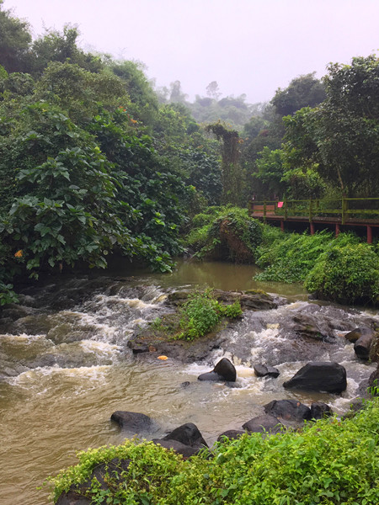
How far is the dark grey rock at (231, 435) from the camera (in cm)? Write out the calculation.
Edge pixels: (217, 437), (246, 432)
Real size: about 37.9 cm
Size in the image = sqrt((246 - 217)^2 + (437 - 432)^2) = 29 px
Focal length: about 410 px
Depth = focal length * real size / size in the image = 410 * 37.9 / 29 = 535.8 cm
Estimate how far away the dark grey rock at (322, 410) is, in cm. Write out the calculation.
Edge pixels: (310, 411), (332, 411)
Real size: about 32.9 cm
Size in the image = 332 - 310 = 22 px
Depth = focal length * real size / size in the image = 410 * 32.9 / 22 = 613.1 cm
